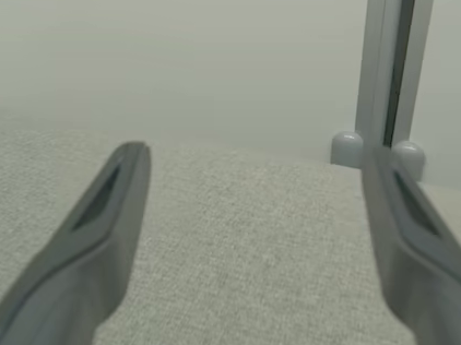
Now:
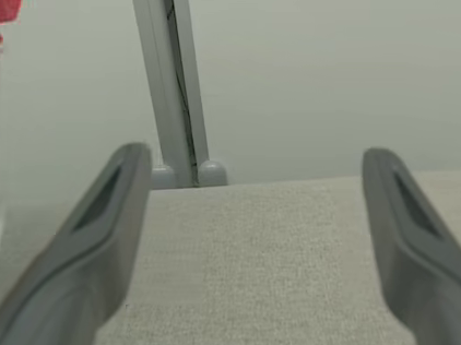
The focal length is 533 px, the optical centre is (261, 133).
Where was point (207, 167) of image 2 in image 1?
[403, 148]
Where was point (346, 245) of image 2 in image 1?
out of view
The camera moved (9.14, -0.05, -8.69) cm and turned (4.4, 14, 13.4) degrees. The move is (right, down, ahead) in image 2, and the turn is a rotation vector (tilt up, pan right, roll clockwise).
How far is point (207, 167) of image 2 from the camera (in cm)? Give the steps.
Same point in image 1: (403, 148)
Lens distortion: small
Without the rotation = (403, 148) rotated by (-4.4, -14, -13.4) degrees = (275, 170)
Parallax in x = 275 - 207 = 68 px
Pixels from centre = 275 - 261 = 14 px
Depth = (focal length * move right - pixels from centre * move ahead) / parallax = (533 * 9.14 - 14 * (-8.69)) / 68 = (4871.62 - (-121.66)) / 68 = 4993.28 / 68 = 73.4 cm
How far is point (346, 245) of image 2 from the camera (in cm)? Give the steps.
Same point in image 1: out of view, so can't triangulate
Depth ~ 34.1 cm
